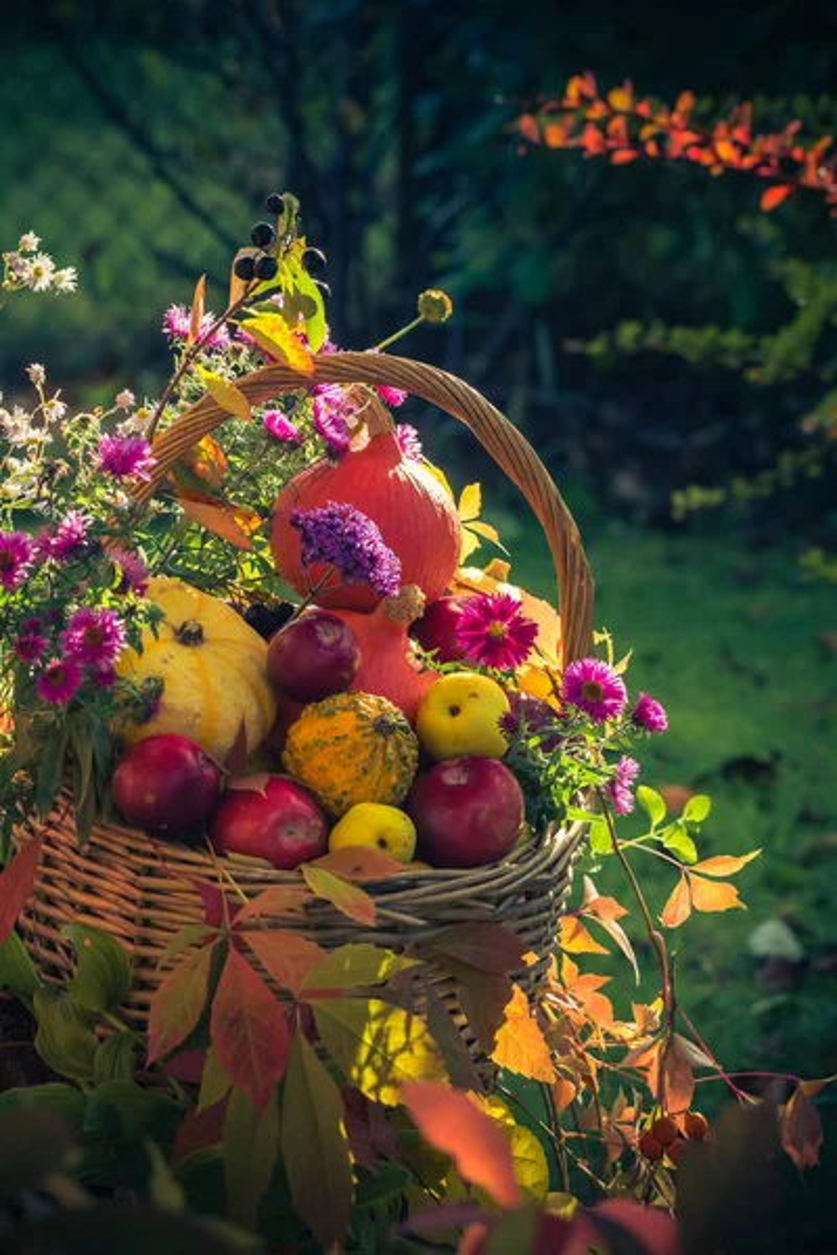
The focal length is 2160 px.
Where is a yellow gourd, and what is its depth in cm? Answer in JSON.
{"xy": [201, 672], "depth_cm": 148.4}
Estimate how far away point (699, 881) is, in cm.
151.3
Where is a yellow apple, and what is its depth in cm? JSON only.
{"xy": [463, 716], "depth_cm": 150.6}
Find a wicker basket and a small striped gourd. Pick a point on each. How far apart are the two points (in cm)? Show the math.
Wicker basket: pixel (411, 900), depth ≈ 135.6 cm
Small striped gourd: pixel (352, 751), depth ≈ 145.6 cm
Gap across the image ≈ 9.6 cm
Depth gap = 145.6 - 135.6 = 10.0 cm
Straight-line distance = √(gap across the image² + depth gap²) = √(9.6² + 10.0²) = 13.9 cm
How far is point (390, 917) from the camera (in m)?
1.35
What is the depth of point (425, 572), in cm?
162.7
